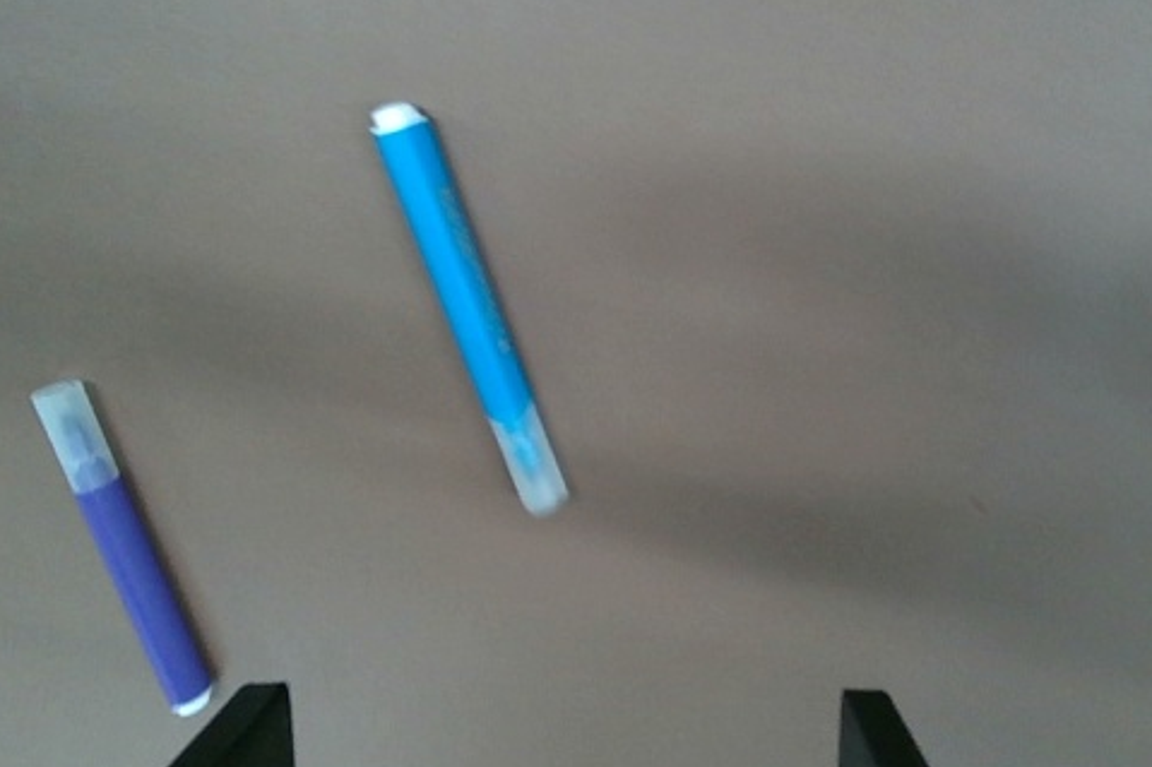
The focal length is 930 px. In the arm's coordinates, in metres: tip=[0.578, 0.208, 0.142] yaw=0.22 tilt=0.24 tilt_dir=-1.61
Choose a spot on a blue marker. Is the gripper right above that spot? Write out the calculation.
Blue marker: at (405, 135)
Going straight down, the gripper lands at: (627, 406)
Error right in the image ≈ -0.060 m
Error up in the image ≈ 0.086 m
Image right, in the arm's axes = (cos(yaw), sin(yaw)) = (cos(0.22), sin(0.22)) = (0.976, 0.218)
Image up, in the arm's axes = (-sin(yaw), cos(yaw)) = (-0.218, 0.976)
Move = error right · image right + error up · image up = -0.060 · (0.976, 0.218) + 0.086 · (-0.218, 0.976) = (-0.077, 0.071) m
New position = tip + move = (0.578, 0.208) + (-0.077, 0.071) = (0.501, 0.279) m
Length of the move = √((-0.077)² + 0.071²) = 0.105 m
Lined up (within 0.02 m)? 0.105 ≥ 0.02, so no
